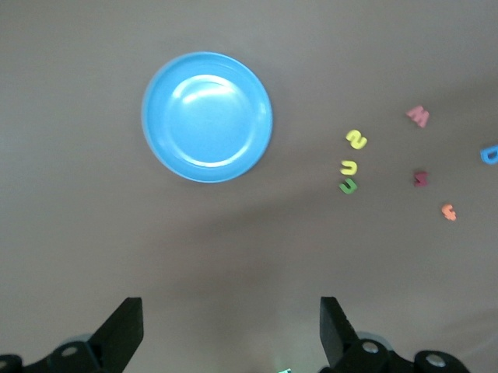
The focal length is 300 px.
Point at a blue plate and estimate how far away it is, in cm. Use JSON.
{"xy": [206, 108], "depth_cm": 47.6}
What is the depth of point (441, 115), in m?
0.50
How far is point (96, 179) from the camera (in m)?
0.51
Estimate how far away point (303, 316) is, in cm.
59.4
